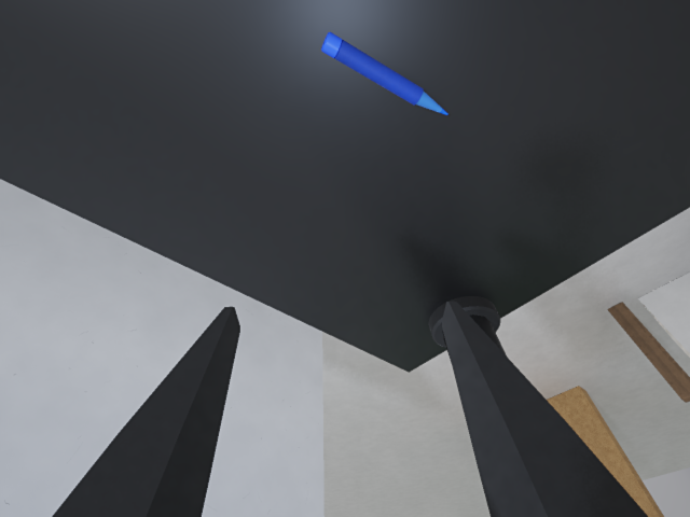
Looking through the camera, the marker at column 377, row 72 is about 25 centimetres away.
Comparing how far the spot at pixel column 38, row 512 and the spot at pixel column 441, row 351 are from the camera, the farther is the spot at pixel column 441, row 351.
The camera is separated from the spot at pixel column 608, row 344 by 165 centimetres.
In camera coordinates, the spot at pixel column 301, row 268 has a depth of 39 centimetres.
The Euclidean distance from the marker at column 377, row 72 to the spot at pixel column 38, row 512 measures 53 centimetres.
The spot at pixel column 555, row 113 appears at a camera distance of 29 centimetres.
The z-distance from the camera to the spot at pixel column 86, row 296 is 51 centimetres.
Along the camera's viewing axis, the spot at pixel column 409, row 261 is 39 centimetres out.
